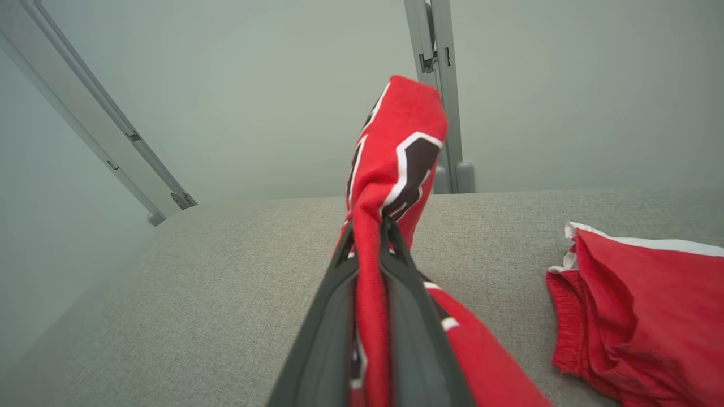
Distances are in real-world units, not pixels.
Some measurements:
The spot at pixel 276,118 from the spot at pixel 95,64, distance?
roughly 53.6 centimeters
The spot at pixel 215,121 from the spot at pixel 621,180, distance?
roughly 95.5 centimeters
The spot at pixel 280,249 from the spot at pixel 612,148, distance?
roughly 63.5 centimeters
distance camera the spot at pixel 612,148
roughly 52.2 centimeters
Give me the depth of the spot at pixel 621,180.
roughly 55.6 centimeters
Roughly how much farther back than the spot at pixel 280,249 is the spot at pixel 95,64?
roughly 32.2 centimeters
The spot at pixel 215,121 vs the spot at pixel 316,33: is the first one nearer the camera? Reply YES or NO.
NO
